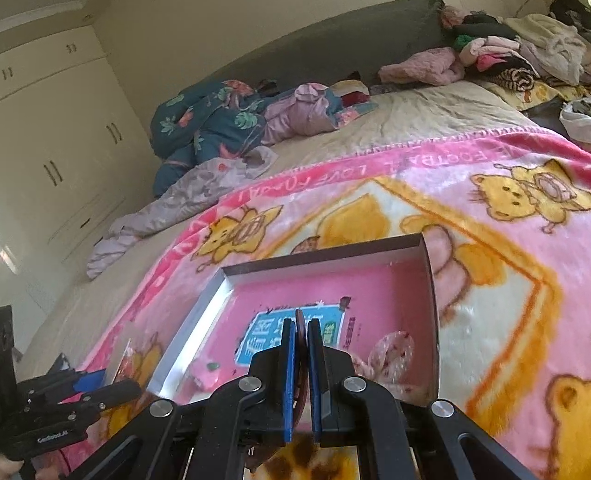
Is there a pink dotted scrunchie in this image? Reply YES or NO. YES
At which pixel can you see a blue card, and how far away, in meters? (x=266, y=338), 0.32 m
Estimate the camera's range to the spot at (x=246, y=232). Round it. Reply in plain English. The camera is 0.59 m from the spot at (x=246, y=232).
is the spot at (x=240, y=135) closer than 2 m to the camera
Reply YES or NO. YES
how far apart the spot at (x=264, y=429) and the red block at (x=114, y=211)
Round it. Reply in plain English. I can't spot any red block.
